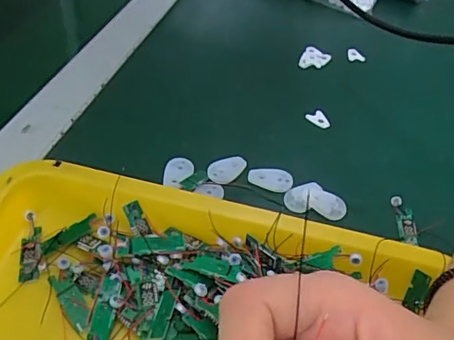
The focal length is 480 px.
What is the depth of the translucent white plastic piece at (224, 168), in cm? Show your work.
Edge pixels: (207, 176), (247, 163)
Physical size ≈ 3.4 cm
Apparent size = √((247 − 207)² + (176 − 163)²) = 42 px
Distance = focal length × physical size ÷ apparent size = 480 × 3.4 ÷ 42 = 38.9 cm
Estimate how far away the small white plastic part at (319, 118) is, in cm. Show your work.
Edge pixels: (306, 114), (329, 127)
Physical size ≈ 2.5 cm
Apparent size = √((329 − 306)² + (127 − 114)²) = 26 px
Distance = focal length × physical size ÷ apparent size = 480 × 2.5 ÷ 26 = 46.2 cm
